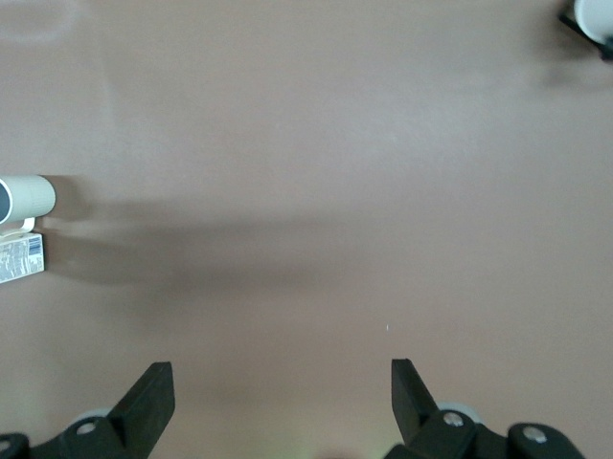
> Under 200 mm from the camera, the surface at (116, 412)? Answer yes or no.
Yes.
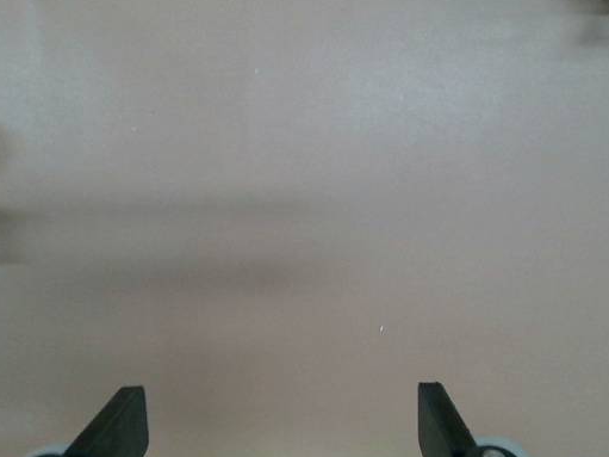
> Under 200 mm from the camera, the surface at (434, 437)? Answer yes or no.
Yes.
